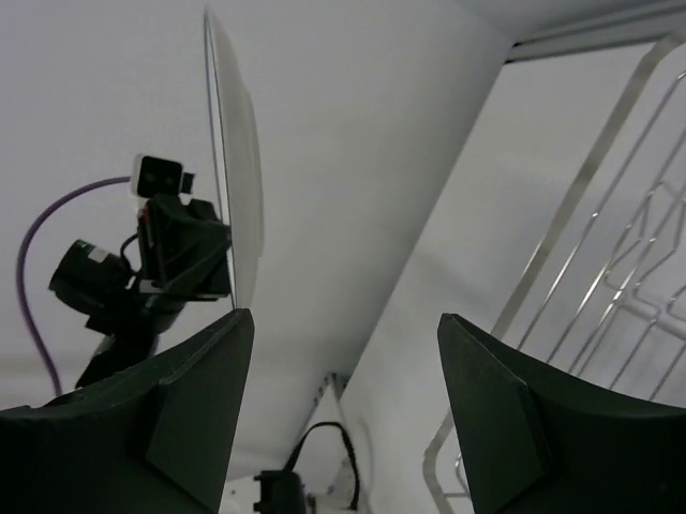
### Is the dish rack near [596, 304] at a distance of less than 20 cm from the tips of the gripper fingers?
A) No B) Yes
A) No

